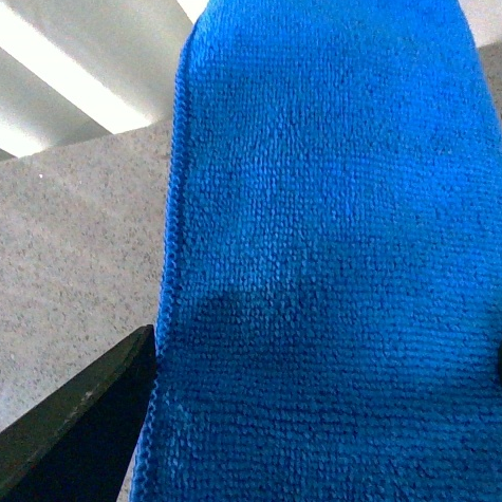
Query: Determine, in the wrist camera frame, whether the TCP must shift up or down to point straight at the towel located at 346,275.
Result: up
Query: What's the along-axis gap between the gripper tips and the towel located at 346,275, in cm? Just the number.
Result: 1
